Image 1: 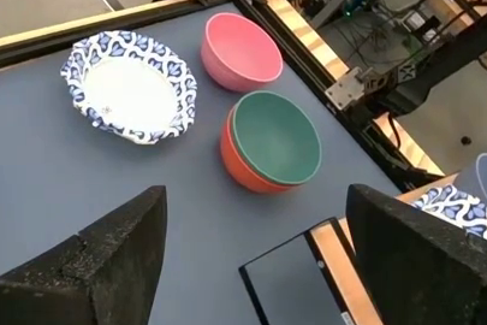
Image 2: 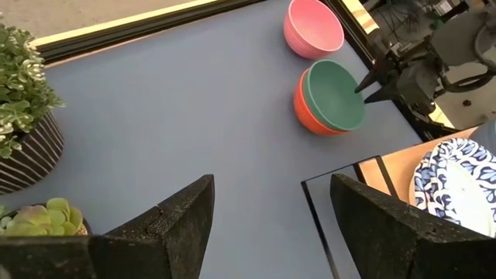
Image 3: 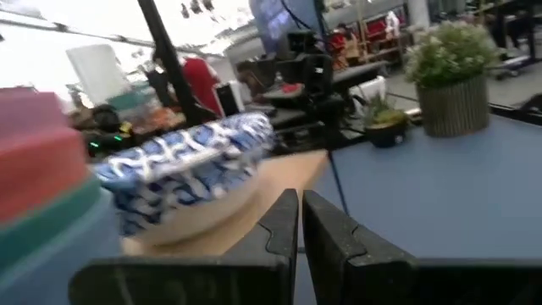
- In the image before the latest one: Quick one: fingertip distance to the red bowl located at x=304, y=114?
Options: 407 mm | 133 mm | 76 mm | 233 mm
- 407 mm
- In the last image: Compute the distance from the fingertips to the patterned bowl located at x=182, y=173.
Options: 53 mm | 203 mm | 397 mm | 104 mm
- 104 mm
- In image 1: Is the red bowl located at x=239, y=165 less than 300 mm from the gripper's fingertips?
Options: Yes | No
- No
